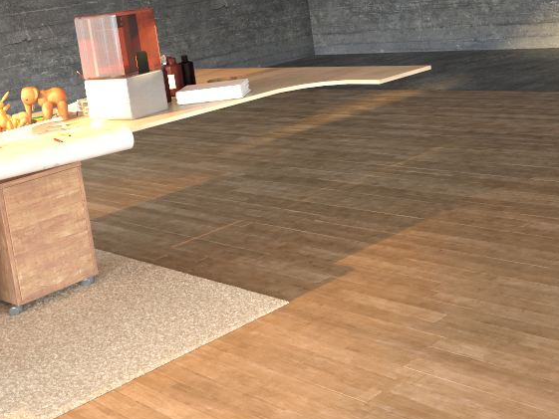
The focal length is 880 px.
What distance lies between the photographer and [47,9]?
33.0ft

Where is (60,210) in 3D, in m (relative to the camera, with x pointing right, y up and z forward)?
(-0.95, 0.00, 3.83)

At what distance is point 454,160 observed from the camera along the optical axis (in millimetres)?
5323

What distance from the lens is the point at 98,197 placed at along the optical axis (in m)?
5.66

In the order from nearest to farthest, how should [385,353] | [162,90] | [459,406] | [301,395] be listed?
[459,406]
[301,395]
[385,353]
[162,90]

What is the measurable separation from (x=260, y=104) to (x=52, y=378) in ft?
18.5

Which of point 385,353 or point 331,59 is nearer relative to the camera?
point 385,353

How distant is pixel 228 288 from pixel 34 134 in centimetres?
104

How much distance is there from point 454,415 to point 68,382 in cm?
131

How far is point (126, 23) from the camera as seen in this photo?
4.06 meters

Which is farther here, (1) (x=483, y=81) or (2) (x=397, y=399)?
(1) (x=483, y=81)

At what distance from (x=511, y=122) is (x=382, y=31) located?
20.2ft

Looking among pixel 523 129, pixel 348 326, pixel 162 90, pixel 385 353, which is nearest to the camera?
pixel 385 353

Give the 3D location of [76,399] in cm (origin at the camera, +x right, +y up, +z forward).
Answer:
(-66, -60, 296)

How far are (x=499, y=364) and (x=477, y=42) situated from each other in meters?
8.74

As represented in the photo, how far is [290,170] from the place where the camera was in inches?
223

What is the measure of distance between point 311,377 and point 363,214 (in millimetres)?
1730

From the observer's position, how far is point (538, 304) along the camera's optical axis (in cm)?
319

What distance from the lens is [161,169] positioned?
6.22 m

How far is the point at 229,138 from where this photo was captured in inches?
276

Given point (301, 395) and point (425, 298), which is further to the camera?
point (425, 298)

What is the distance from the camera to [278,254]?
410 centimetres

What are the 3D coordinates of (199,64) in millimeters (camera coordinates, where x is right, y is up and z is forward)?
(-1070, 1940, 11650)
